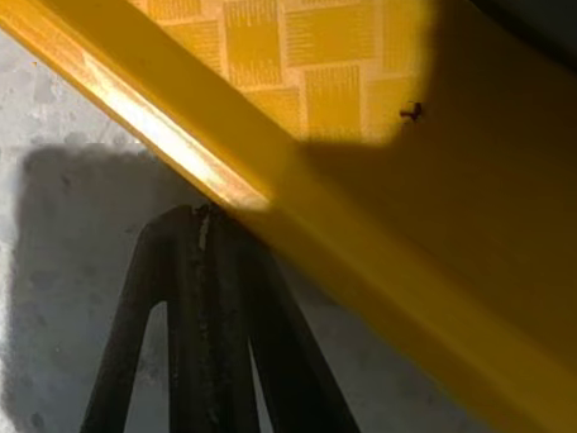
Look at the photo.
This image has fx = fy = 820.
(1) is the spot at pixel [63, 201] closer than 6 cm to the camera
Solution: no
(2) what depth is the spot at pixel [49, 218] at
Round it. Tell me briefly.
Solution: It's 13 cm away.
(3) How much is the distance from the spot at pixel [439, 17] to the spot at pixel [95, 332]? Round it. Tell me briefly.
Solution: Around 7 cm.
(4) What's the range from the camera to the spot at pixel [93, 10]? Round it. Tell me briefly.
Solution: About 11 cm from the camera.
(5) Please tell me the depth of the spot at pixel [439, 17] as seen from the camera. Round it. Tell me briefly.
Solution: It's roughly 11 cm from the lens.
